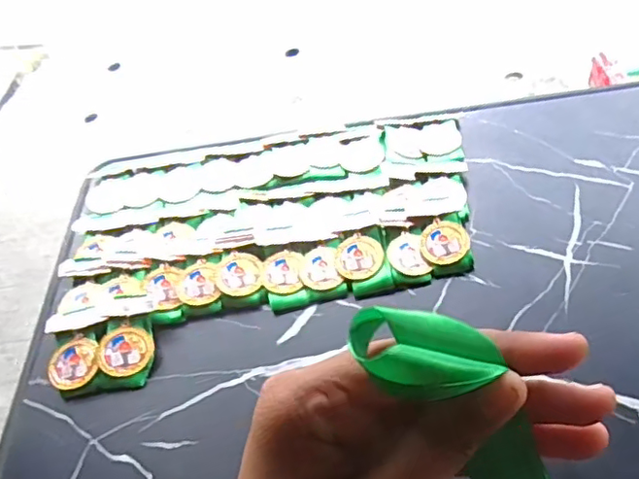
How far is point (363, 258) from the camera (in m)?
0.45
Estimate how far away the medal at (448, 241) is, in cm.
45.6
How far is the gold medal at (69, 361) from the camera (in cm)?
42.1
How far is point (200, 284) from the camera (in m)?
0.45
